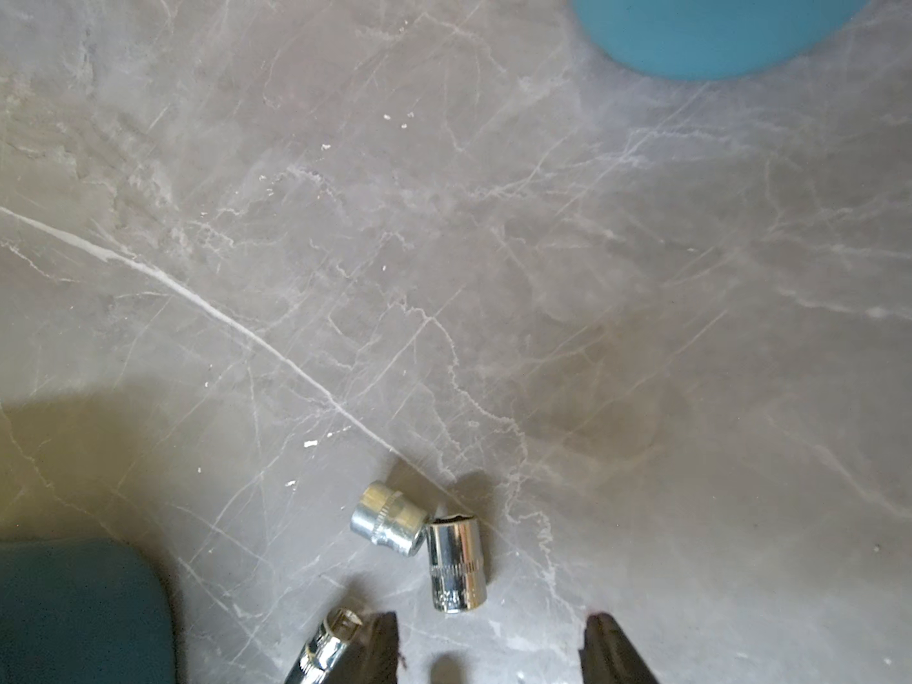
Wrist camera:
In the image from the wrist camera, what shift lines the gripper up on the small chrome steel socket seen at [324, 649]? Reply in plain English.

To point right at the small chrome steel socket seen at [324, 649], I need to shift 52 millimetres left and 52 millimetres down.

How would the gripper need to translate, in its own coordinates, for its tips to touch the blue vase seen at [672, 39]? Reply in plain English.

For the tool tip to get to the blue vase seen at [672, 39], move it 55 millimetres right, 116 millimetres up and 90 millimetres forward.

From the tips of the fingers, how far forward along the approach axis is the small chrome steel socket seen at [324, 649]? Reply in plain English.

The fingertips would draw even with the small chrome steel socket seen at [324, 649] after a forward move of 33 millimetres.

